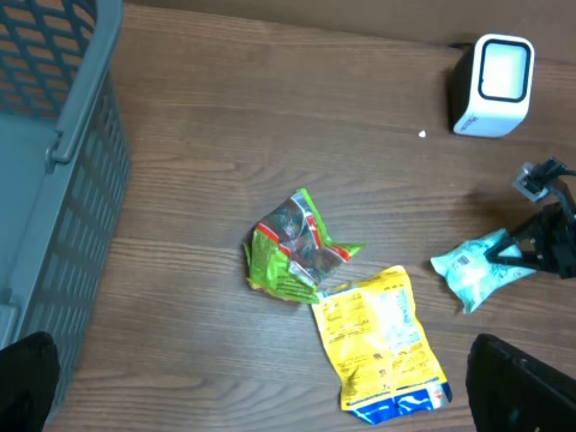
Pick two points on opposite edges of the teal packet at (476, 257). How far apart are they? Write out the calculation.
True size ~ 7.0 cm
Endpoints: (466, 241), (496, 288)
Size in pixels = sqrt((496 - 466)**2 + (288 - 241)**2) = 56 px
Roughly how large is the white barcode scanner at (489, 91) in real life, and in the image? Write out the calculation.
True size ~ 14.1 cm
Endpoints: (485, 135), (495, 34)
Size in pixels = sqrt((495 - 485)**2 + (135 - 34)**2) = 101 px
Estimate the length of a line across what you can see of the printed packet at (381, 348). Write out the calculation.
True size ~ 12.3 cm
Endpoints: (334, 366), (423, 334)
Size in pixels = sqrt((423 - 334)**2 + (366 - 334)**2) = 95 px
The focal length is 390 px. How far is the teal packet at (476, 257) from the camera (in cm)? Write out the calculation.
Distance from the camera = focal length * true size / size in pixels = 390 * 7.0 / 56 = 48.8 cm
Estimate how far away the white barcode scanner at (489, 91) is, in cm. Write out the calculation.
Distance from the camera = focal length * true size / size in pixels = 390 * 14.1 / 101 = 54.4 cm
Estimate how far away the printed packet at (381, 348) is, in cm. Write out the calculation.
Distance from the camera = focal length * true size / size in pixels = 390 * 12.3 / 95 = 50.5 cm
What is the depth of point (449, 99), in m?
0.61
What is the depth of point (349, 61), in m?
0.62
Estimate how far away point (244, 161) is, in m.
0.55
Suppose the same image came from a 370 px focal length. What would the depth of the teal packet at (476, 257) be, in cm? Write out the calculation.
Distance from the camera = focal length * true size / size in pixels = 370 * 7.0 / 56 = 46.2 cm
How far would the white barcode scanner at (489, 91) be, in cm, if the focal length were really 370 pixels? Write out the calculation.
Distance from the camera = focal length * true size / size in pixels = 370 * 14.1 / 101 = 51.7 cm
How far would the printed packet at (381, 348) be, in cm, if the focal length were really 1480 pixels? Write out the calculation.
Distance from the camera = focal length * true size / size in pixels = 1480 * 12.3 / 95 = 191.6 cm
